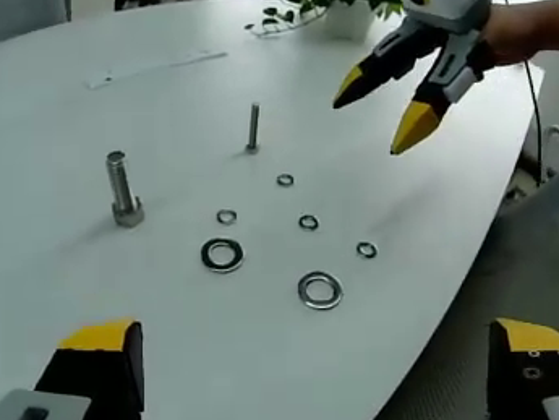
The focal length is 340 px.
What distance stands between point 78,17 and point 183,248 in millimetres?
2440

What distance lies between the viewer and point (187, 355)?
21.0 cm

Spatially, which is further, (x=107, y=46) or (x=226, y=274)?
(x=107, y=46)

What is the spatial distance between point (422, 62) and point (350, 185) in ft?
2.23

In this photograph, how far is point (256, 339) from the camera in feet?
0.75

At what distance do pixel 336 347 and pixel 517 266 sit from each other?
203mm

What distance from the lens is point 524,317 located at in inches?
8.76

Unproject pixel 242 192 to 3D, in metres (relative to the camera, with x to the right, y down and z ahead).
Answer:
(-0.037, -0.017, 0.339)

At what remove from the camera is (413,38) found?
28.1 cm

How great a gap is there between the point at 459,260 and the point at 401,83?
48.1 cm

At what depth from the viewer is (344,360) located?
221 millimetres

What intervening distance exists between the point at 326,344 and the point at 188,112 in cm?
35.1

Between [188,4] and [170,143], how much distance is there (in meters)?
0.93

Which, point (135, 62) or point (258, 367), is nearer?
point (258, 367)

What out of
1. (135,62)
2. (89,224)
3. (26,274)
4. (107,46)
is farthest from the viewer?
(107,46)

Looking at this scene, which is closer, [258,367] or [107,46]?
[258,367]

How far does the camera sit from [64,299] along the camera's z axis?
22.1 cm

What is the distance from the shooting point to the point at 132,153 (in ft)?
1.19

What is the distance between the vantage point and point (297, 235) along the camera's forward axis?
306mm

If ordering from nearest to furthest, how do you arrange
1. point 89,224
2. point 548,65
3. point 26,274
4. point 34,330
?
point 34,330 → point 26,274 → point 89,224 → point 548,65

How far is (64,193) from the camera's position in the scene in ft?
0.98

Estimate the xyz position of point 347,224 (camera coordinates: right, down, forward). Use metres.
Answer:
(0.065, 0.014, 0.322)

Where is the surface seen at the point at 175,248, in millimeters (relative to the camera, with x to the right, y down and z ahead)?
(-87, 33, 277)
